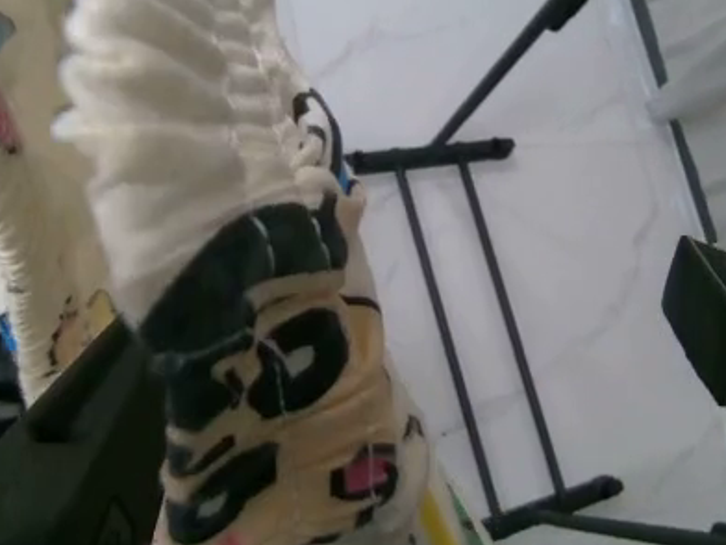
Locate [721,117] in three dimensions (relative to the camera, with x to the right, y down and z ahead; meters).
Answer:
(0.812, -0.351, 1.301)

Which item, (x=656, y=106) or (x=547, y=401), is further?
(x=656, y=106)

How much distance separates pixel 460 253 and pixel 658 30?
2.690 ft

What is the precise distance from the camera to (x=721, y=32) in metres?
1.271

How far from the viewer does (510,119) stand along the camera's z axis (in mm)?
1290

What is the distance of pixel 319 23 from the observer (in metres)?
1.228

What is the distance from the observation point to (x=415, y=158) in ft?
3.828

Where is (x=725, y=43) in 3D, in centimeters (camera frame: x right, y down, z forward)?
(78.0, -49.4, 123.5)

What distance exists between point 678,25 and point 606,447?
3.302ft

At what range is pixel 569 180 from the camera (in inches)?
50.73

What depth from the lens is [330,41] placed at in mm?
1224

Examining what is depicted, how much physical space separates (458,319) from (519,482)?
31.7cm

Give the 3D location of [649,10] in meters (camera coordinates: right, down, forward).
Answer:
(0.718, -0.659, 1.453)

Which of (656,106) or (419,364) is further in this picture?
(656,106)

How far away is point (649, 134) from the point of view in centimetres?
138.5

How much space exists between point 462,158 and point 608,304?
0.434 m

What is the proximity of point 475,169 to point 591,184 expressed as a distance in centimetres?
28.4

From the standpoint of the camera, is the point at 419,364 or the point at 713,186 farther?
the point at 713,186

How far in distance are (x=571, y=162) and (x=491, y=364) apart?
1.654 ft

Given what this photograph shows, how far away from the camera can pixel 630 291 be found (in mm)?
1252

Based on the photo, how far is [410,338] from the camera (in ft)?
3.600
